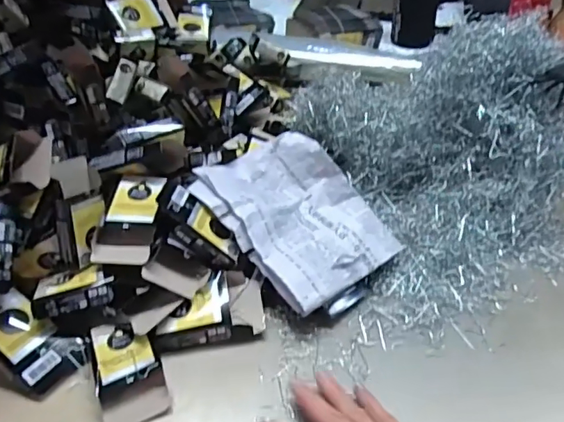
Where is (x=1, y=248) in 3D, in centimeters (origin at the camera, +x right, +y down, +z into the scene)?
(-24.8, 3.4, 44.6)

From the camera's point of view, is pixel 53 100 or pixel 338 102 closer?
pixel 53 100

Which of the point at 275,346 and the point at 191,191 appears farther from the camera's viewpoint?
the point at 191,191

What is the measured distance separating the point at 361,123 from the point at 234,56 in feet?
0.781

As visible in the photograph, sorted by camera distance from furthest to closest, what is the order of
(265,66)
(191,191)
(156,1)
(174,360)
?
(265,66) → (156,1) → (191,191) → (174,360)

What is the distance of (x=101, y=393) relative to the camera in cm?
41.7

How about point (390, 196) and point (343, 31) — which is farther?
point (343, 31)

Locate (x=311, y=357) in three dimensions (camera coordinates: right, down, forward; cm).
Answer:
(2.7, 13.3, 45.1)

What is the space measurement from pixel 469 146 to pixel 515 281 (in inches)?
6.48

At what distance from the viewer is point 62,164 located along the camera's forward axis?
0.471 meters

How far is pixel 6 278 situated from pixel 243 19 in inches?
26.23

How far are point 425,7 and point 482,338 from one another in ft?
2.231

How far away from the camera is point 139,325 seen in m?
0.447

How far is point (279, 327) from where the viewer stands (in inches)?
18.90

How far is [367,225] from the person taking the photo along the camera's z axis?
526 mm

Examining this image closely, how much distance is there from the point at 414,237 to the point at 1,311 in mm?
412

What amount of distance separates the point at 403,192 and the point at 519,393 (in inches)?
10.35

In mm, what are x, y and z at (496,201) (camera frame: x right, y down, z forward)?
(239, -10, 549)

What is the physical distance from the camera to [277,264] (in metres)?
0.475

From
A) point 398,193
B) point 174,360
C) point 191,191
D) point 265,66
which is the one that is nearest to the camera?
point 174,360

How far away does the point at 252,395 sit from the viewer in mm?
425

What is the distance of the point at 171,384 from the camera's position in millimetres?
433

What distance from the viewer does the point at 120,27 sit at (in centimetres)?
64.3
